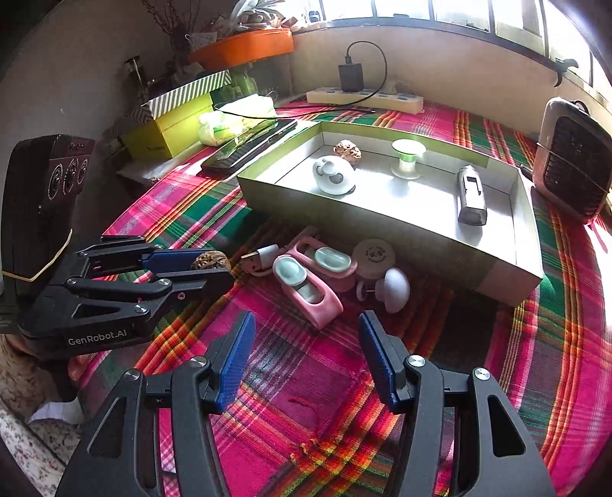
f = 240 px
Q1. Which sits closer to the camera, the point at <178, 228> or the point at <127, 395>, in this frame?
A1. point at <127, 395>

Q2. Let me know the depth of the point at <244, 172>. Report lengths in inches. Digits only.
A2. 7.6

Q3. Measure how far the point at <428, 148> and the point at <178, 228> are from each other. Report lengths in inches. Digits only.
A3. 11.2

